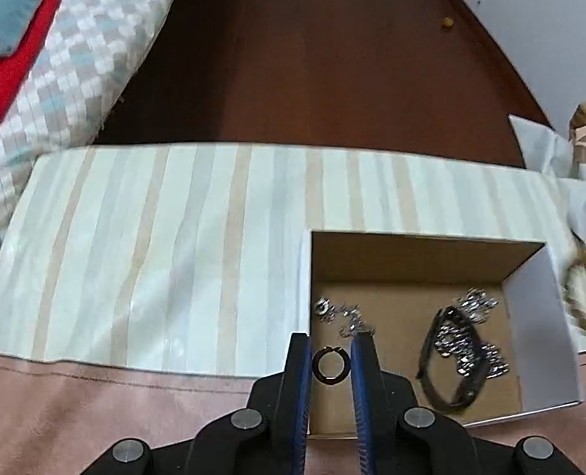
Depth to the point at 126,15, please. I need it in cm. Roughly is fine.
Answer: About 49cm.
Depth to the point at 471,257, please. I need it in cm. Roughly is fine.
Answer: About 25cm.
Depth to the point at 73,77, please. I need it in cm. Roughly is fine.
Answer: About 40cm.
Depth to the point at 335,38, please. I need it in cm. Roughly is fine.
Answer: About 124cm.
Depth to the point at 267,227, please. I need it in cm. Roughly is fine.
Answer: About 31cm.
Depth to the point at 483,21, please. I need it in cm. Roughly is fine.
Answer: About 128cm.
